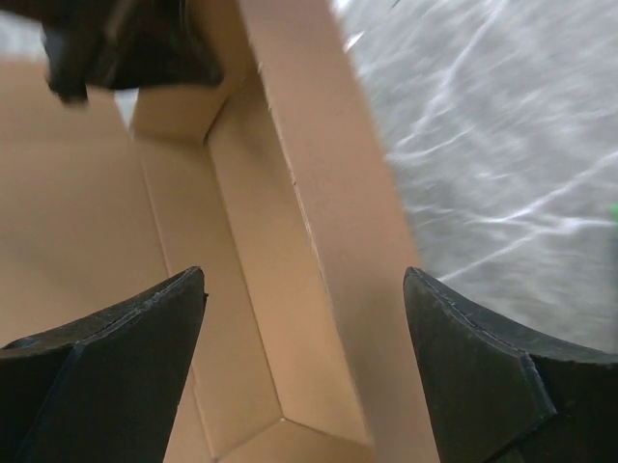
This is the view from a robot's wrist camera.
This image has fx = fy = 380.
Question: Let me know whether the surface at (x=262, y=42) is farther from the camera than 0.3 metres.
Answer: nope

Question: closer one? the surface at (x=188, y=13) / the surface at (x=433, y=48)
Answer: the surface at (x=188, y=13)

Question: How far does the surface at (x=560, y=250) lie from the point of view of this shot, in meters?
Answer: roughly 0.29 metres

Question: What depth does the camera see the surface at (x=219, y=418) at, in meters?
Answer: roughly 0.28 metres

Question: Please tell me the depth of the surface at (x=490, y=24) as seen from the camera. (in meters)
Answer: roughly 0.31 metres

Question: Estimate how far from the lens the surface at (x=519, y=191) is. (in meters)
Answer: roughly 0.30 metres

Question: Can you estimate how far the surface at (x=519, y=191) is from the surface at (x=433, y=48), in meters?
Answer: roughly 0.14 metres

